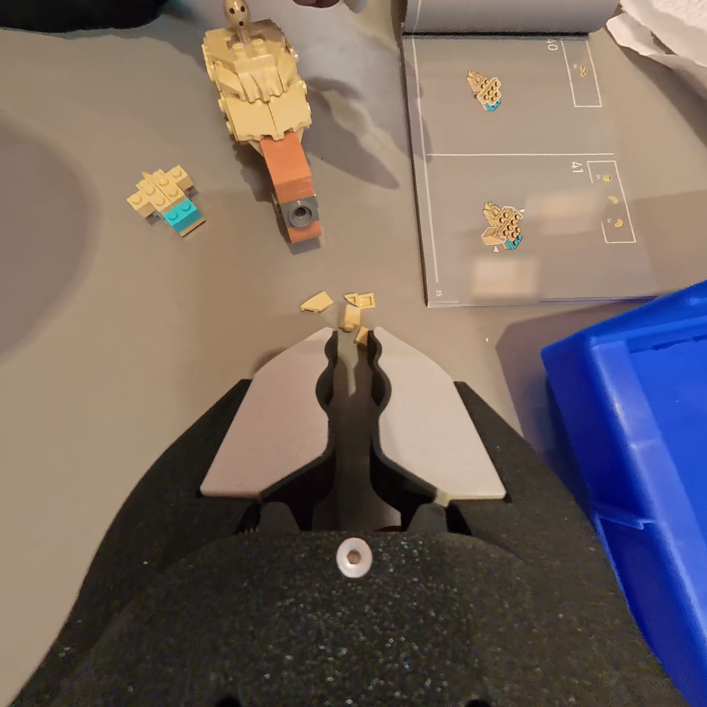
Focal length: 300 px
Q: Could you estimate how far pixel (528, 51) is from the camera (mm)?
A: 194
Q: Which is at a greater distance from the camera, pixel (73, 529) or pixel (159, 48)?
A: pixel (159, 48)
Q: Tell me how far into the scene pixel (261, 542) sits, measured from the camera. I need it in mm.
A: 51
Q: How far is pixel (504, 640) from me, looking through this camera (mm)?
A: 41
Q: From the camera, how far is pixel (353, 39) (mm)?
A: 198
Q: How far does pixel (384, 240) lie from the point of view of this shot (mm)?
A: 167
